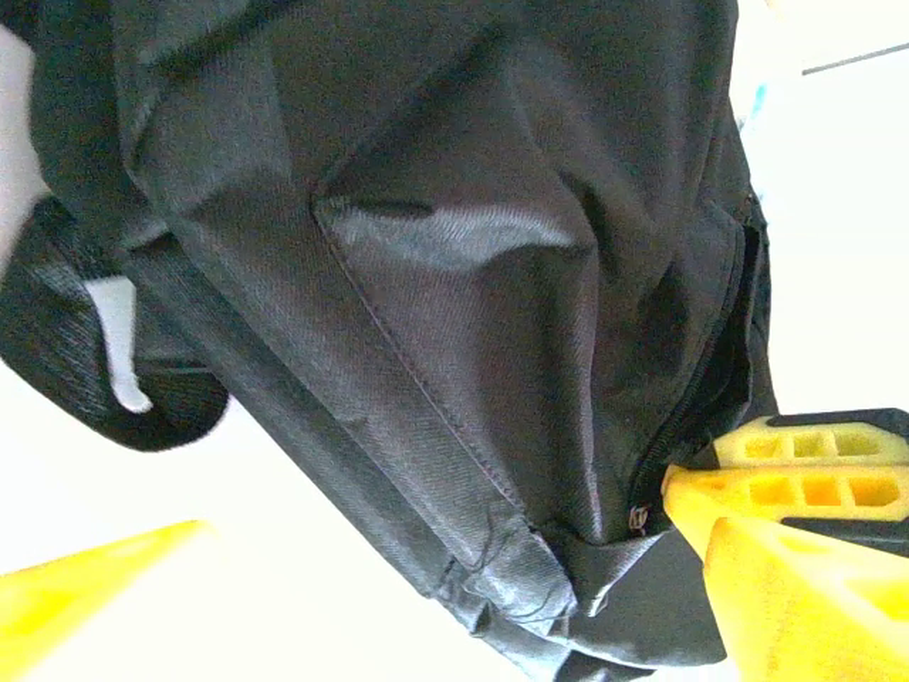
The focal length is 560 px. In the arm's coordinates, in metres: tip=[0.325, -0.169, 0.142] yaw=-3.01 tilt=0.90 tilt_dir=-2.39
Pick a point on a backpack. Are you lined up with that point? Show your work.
Backpack: pixel (456, 235)
Going straight down, the gripper lands at: (196, 450)
Gap right in the picture ≈ 0.040 m
Gap up in the picture ≈ 0.063 m
Picture right, in the arm's axes = (cos(yaw), sin(yaw)) = (cos(-3.01), sin(-3.01)) = (-0.991, -0.131)
Picture up, in the arm's axes = (-sin(yaw), cos(yaw)) = (0.131, -0.991)
Move = gap right · picture right + gap up · picture up = 0.040 · (-0.991, -0.131) + 0.063 · (0.131, -0.991) = (-0.031, -0.068) m
New position = tip + move = (0.325, -0.169) + (-0.031, -0.068) = (0.294, -0.237) m
Length of the move = √((-0.031)² + (-0.068)²) = 0.075 m
Lined up (within 0.02 m)? 0.075 ≥ 0.02, so no
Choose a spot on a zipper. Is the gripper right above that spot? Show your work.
Zipper: pixel (645, 486)
Going straight down, the gripper lands at: (196, 450)
Gap right in the picture ≈ 0.134 m
Gap up in the picture ≈ -0.022 m
Picture right, in the arm's axes = (cos(yaw), sin(yaw)) = (cos(-3.01), sin(-3.01)) = (-0.991, -0.131)
Picture up, in the arm's axes = (-sin(yaw), cos(yaw)) = (0.131, -0.991)
Move = gap right · picture right + gap up · picture up = 0.134 · (-0.991, -0.131) + (-0.022) · (0.131, -0.991) = (-0.136, 0.004) m
New position = tip + move = (0.325, -0.169) + (-0.136, 0.004) = (0.189, -0.165) m
Length of the move = √((-0.136)² + 0.004²) = 0.136 m
Lined up (within 0.02 m)? 0.136 ≥ 0.02, so no
